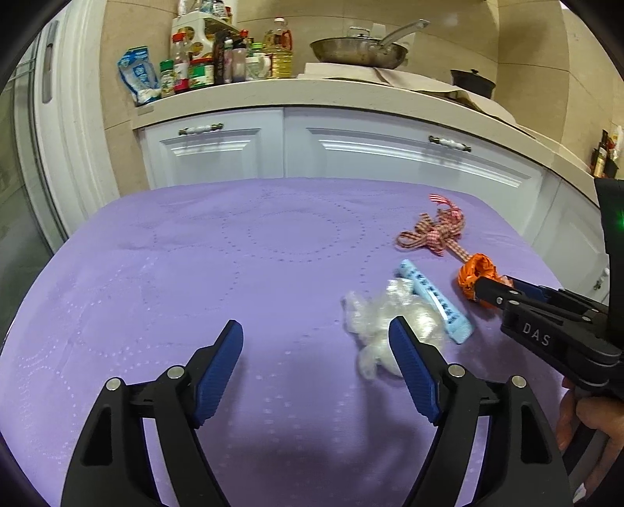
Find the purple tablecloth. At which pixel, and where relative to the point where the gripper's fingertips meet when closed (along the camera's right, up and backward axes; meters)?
(234, 273), offset (-0.072, 0.025, -0.075)

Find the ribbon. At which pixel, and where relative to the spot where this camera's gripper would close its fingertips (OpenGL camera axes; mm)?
(433, 230), offset (130, 70, -110)

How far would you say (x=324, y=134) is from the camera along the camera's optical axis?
487 mm

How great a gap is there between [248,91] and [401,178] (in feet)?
1.35

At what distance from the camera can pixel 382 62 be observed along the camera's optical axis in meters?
0.50

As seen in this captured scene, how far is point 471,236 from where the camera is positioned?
0.27m

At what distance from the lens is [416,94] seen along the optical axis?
386mm

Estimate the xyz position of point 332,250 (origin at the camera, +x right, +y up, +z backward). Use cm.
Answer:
(1.7, 1.2, -23.6)

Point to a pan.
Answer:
(359,49)

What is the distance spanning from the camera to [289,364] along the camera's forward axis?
5.73 inches

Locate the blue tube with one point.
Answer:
[437, 300]

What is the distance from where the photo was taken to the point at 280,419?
0.384 feet

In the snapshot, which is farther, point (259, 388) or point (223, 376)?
point (259, 388)

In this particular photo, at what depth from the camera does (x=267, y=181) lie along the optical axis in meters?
0.36

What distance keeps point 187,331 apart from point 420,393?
0.16m

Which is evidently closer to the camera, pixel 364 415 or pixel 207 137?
pixel 364 415

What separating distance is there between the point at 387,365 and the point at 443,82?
677 mm

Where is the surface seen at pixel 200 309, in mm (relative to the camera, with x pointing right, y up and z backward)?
(-92, -38, -173)

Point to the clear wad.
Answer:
(390,316)

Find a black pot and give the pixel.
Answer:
(472, 80)

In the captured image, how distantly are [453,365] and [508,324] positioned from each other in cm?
6.6

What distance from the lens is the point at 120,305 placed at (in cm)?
16.4

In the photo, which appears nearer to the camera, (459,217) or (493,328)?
(493,328)
